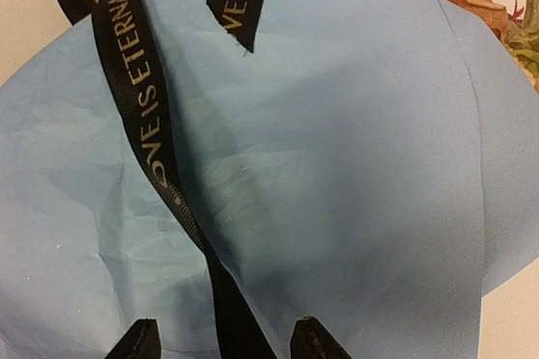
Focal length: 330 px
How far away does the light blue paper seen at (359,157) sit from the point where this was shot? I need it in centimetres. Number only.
12
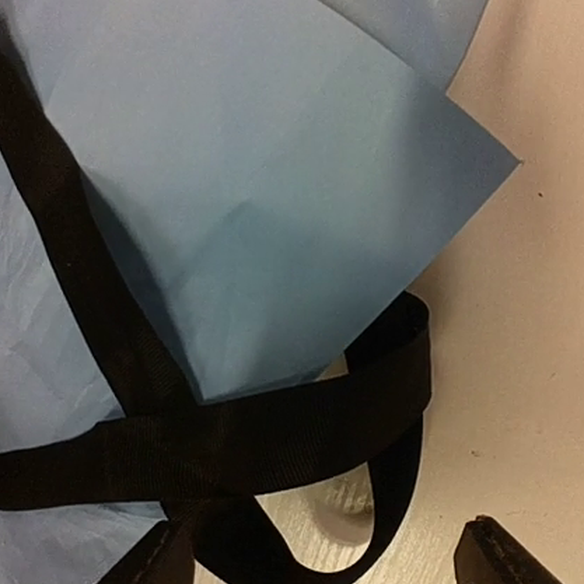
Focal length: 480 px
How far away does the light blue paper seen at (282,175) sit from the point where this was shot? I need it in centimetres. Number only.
13
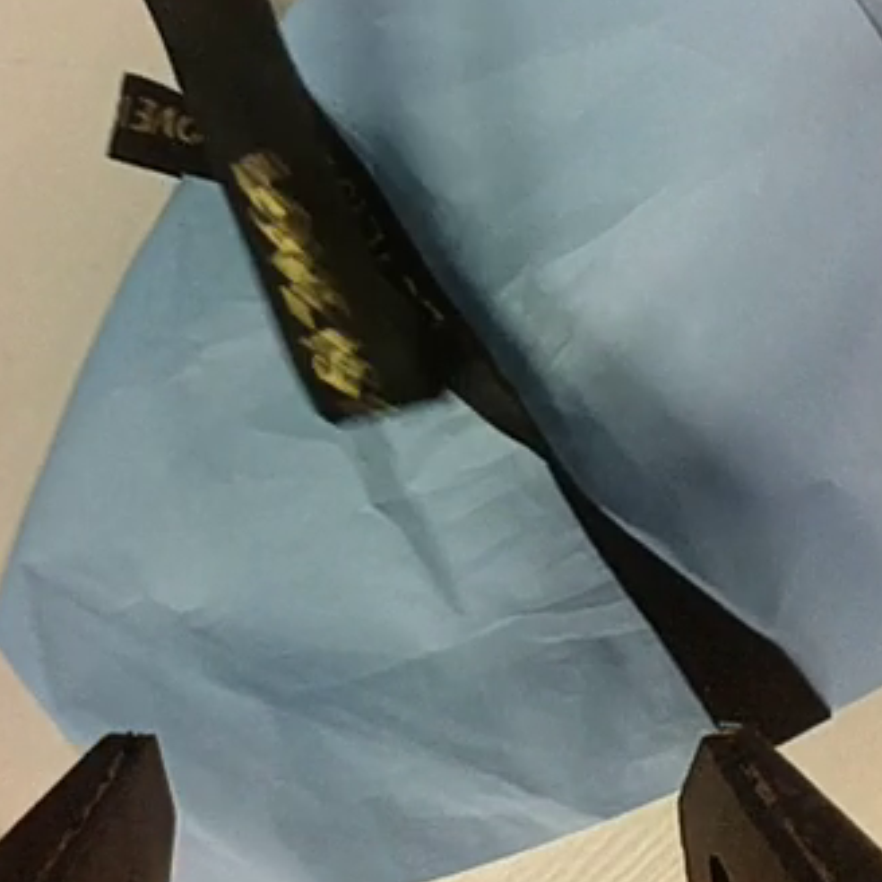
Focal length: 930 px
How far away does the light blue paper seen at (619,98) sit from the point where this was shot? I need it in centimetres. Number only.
21
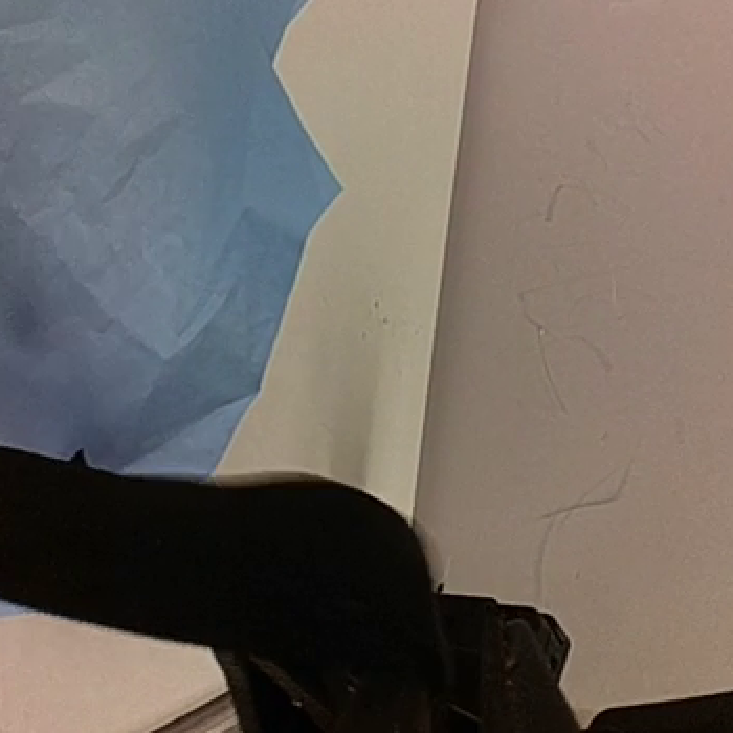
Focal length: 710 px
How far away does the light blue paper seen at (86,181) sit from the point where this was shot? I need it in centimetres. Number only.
25
